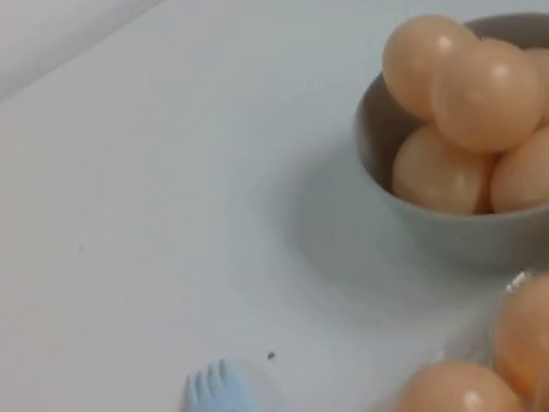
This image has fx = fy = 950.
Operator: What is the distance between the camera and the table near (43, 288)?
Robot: Approx. 0.513 m.
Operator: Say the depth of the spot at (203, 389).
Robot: Approx. 0.417 m.
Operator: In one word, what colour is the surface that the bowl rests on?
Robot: White
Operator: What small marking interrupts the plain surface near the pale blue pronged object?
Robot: There is a small dark speck on the surface beside it.
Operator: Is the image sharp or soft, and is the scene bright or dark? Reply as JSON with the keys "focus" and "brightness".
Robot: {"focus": "soft", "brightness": "bright"}
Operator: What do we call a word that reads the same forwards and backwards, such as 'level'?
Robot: A word that reads the same in both directions is called a palindrome.
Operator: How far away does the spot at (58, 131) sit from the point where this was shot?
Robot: Approx. 0.610 m.
